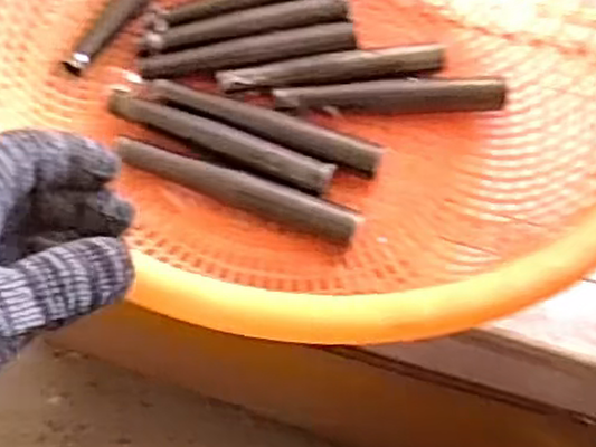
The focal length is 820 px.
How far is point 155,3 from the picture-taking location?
1.793 ft

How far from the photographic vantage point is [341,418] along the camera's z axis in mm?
738

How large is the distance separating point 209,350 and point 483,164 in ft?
1.100

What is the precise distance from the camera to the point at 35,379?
73.8 cm

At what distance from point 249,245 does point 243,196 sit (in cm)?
3.0

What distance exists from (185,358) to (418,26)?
36.7cm

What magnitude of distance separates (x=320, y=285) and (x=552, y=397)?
154 mm

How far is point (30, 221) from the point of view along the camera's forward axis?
0.306 m

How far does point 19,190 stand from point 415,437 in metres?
0.515

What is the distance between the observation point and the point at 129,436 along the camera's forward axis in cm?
72.9

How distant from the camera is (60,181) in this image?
0.987 ft

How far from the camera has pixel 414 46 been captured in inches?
21.44

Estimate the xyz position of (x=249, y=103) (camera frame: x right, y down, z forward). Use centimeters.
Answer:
(-3.1, -7.6, 51.3)

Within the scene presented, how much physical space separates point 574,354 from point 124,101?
0.983ft

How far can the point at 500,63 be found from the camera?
561 mm

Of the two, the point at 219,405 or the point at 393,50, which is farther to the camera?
the point at 219,405

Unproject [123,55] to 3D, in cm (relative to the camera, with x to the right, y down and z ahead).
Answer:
(-11.9, -11.5, 54.3)

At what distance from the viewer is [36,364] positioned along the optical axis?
741mm

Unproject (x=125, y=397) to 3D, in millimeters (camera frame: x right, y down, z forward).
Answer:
(-155, 154, 742)
